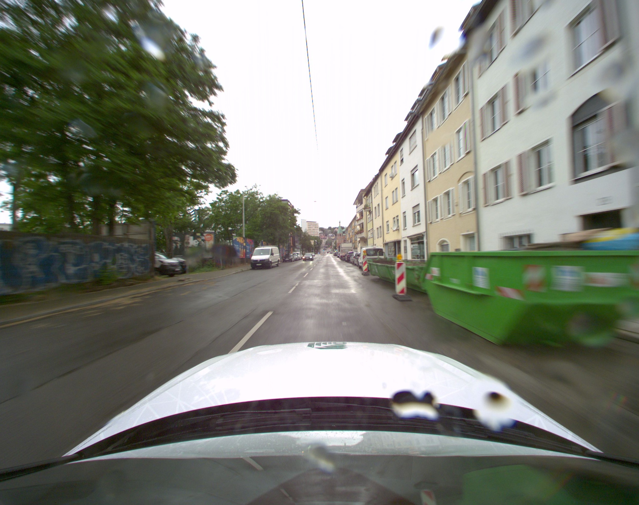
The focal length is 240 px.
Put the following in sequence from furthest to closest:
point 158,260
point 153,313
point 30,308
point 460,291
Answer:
1. point 158,260
2. point 30,308
3. point 153,313
4. point 460,291

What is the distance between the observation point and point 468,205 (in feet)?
44.9

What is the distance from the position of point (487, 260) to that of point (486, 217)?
10.00m

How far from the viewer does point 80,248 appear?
1005cm

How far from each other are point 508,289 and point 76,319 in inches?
341

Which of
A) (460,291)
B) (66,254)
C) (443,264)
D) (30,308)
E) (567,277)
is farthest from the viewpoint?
(66,254)

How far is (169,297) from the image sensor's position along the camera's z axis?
8330mm

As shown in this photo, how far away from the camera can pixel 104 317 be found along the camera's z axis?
18.7 ft

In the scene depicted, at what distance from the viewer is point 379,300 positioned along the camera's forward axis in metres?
7.06

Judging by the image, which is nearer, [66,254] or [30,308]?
[30,308]

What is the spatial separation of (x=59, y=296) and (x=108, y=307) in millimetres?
3495

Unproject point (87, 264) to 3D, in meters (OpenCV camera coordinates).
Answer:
(-10.28, 0.57, 10.40)

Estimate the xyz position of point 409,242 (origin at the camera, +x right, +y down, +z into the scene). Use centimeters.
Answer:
(819, -85, 2284)

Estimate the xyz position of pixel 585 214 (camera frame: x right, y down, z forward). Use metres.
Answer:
(8.13, -1.12, 7.43)

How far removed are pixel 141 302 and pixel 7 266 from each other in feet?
15.9

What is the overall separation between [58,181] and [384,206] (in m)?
29.0

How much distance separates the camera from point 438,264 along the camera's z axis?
5438 millimetres

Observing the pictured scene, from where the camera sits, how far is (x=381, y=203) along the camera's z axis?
32.7 meters

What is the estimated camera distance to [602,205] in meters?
6.84

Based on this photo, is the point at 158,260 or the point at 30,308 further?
the point at 158,260

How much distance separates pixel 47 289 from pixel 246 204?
3410cm

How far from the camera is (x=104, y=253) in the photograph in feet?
36.7

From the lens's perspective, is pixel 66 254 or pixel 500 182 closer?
pixel 66 254
